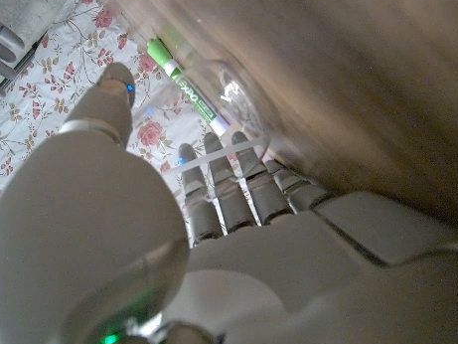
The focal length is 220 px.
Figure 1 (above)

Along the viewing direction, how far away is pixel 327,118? ~0.077 m.
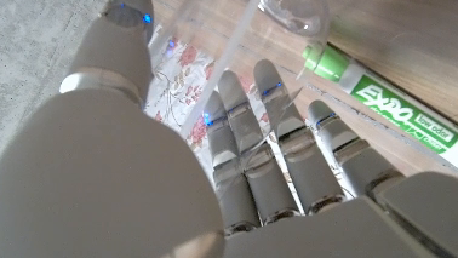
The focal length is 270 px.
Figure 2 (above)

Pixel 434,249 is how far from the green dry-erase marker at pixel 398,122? ~0.134 m.
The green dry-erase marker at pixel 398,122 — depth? ~0.169 m.
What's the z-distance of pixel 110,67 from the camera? ~0.081 m.
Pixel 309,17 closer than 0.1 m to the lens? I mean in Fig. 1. Yep.
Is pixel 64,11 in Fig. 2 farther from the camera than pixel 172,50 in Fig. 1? Yep.
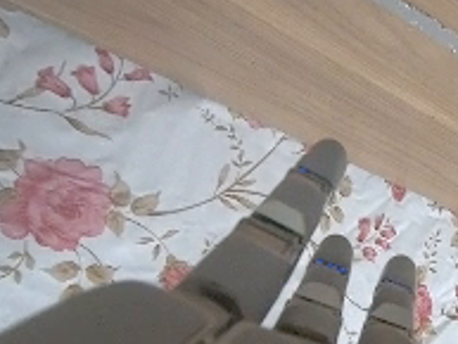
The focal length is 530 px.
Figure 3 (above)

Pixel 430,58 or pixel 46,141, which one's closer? Pixel 430,58.
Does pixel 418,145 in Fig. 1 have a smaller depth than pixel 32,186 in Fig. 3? Yep.
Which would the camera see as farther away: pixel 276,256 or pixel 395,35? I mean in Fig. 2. Pixel 395,35.
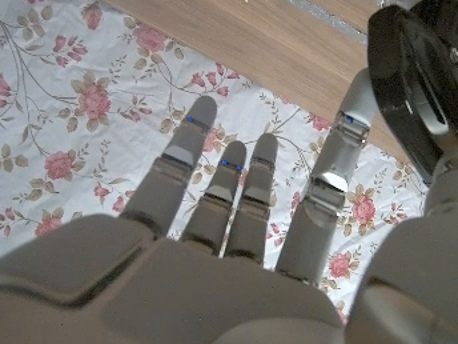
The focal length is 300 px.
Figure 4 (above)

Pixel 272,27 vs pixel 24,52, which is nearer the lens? Pixel 272,27.
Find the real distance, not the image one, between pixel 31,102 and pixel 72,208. ~0.194 m.
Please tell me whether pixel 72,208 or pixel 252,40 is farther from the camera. Pixel 72,208.
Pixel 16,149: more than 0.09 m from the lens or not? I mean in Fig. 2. Nope.
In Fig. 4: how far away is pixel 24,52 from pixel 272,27 ~0.465 m.
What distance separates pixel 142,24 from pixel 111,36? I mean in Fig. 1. ~0.527 m.
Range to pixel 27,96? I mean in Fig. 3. ~0.583 m.
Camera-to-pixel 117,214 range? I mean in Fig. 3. ~0.580 m.
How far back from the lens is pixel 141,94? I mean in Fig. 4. ~0.613 m.
